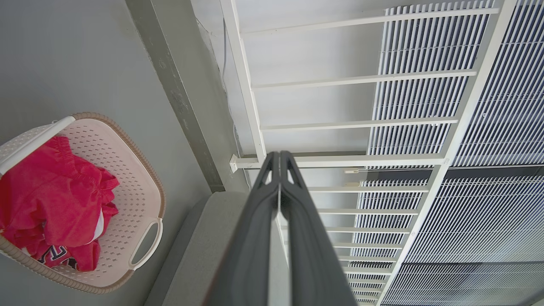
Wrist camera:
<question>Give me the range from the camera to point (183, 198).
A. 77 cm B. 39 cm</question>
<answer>A</answer>
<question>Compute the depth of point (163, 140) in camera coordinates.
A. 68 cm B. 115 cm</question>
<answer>A</answer>
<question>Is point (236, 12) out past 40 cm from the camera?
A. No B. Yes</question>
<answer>B</answer>
